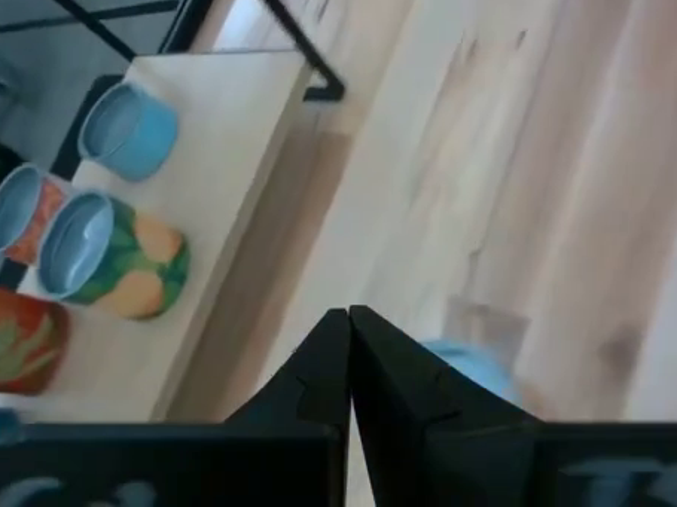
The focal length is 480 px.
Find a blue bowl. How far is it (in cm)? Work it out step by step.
Pixel: (128, 128)
Edge pixels: (110, 169), (149, 94)
Size in pixels = √((149 - 110)² + (169 - 94)²) = 85 px
Actual size ≈ 5.9 cm
Depth = focal length · actual size / size in pixels = 480 · 5.9 / 85 = 33.3 cm
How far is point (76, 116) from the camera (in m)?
2.200
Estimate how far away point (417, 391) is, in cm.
6.6
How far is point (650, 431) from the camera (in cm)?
3.5
